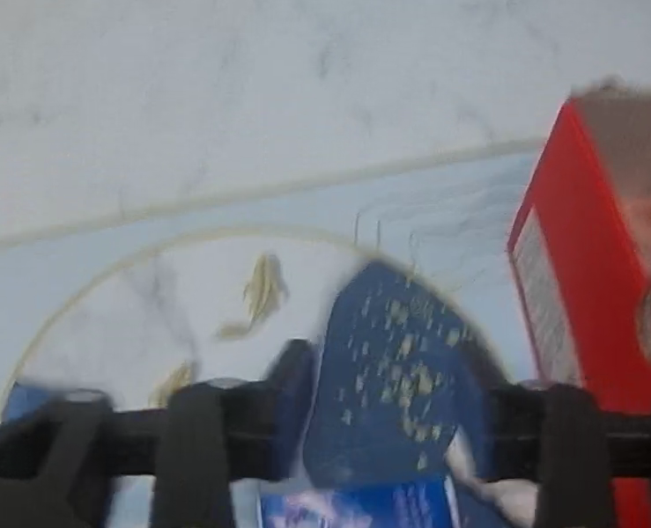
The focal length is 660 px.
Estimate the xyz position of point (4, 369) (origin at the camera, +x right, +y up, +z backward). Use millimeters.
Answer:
(-148, -50, -276)

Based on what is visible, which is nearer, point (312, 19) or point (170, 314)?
point (170, 314)

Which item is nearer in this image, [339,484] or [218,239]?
[339,484]

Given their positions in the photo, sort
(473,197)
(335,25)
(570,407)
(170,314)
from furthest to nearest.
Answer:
(335,25) → (473,197) → (170,314) → (570,407)

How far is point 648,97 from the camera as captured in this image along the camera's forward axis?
23.5cm

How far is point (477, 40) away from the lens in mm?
403

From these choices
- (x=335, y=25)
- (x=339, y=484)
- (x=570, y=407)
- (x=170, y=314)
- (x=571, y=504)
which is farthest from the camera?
(x=335, y=25)

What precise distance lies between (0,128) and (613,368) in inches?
13.51

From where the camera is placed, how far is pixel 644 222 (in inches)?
10.55

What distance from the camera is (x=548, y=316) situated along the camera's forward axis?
26.4 cm

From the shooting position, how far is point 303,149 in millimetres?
349

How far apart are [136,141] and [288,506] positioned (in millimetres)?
213

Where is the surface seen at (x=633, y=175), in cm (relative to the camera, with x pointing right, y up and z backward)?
(13.6, 3.8, -26.8)

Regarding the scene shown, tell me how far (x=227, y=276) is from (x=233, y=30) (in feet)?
0.589

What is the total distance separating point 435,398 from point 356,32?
0.794ft

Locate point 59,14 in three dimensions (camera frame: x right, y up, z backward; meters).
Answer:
(-0.188, 0.167, -0.406)

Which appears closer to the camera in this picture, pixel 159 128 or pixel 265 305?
pixel 265 305

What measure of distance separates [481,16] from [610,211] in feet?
0.853

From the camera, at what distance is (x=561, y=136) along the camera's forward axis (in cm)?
24.0

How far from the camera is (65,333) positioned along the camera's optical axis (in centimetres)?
28.8

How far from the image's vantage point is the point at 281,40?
394 millimetres

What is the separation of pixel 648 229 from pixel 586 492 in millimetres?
227

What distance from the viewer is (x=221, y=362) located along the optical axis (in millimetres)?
284
